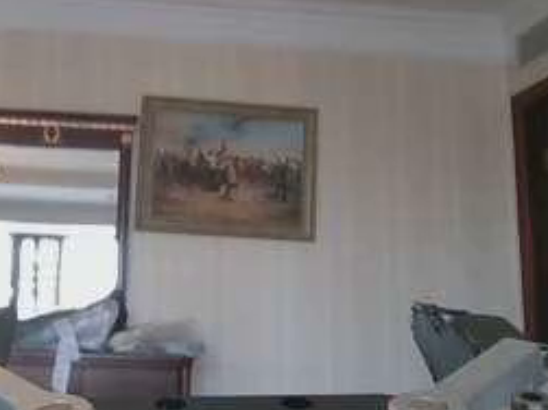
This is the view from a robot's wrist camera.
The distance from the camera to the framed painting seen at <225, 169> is 12.8 feet.
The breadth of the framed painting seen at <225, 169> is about 2.6 feet.
